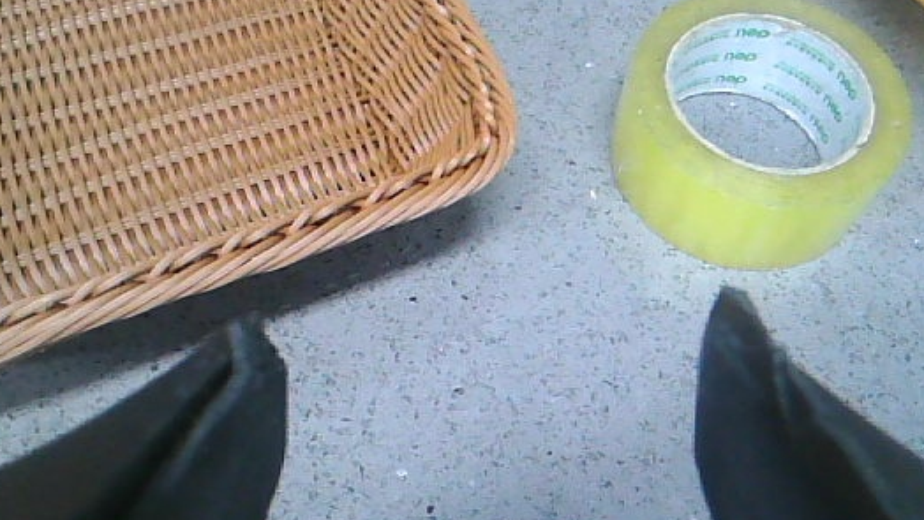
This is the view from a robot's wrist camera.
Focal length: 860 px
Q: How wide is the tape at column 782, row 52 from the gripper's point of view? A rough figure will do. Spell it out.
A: Ten centimetres.
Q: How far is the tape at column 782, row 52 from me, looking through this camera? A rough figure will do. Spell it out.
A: Thirty-seven centimetres.
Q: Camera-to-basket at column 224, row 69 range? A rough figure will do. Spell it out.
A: Thirty-seven centimetres.
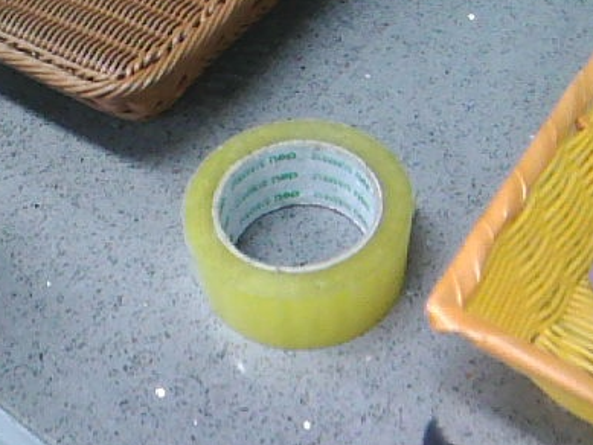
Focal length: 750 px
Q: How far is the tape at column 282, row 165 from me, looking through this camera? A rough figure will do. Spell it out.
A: Thirty-nine centimetres.
